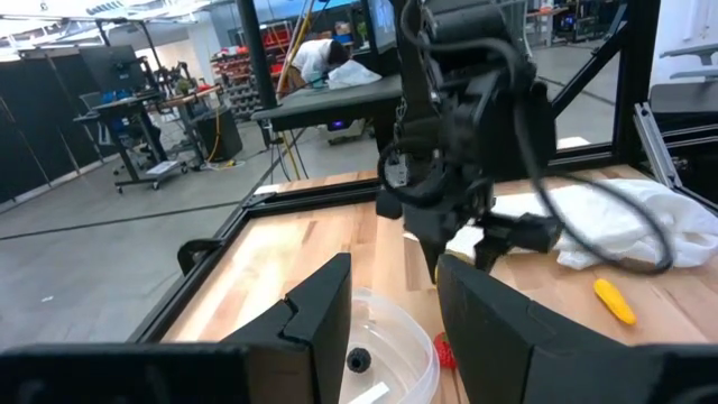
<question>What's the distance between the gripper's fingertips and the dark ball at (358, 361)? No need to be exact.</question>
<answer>28 centimeters</answer>
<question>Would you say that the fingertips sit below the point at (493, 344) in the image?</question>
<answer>no</answer>
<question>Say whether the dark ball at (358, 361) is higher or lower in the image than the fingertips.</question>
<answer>lower</answer>
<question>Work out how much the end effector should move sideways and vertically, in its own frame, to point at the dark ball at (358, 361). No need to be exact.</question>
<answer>left 1 centimeter / down 21 centimeters</answer>
